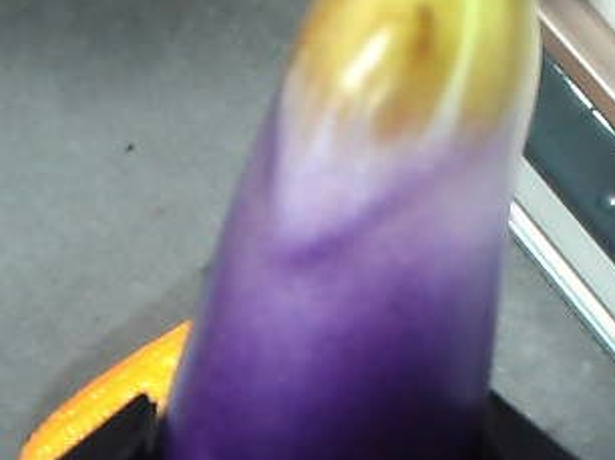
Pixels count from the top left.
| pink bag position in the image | Not visible |
| table in frame | Y |
| the eggplant at (340, 328) depth | 8.8 centimeters |
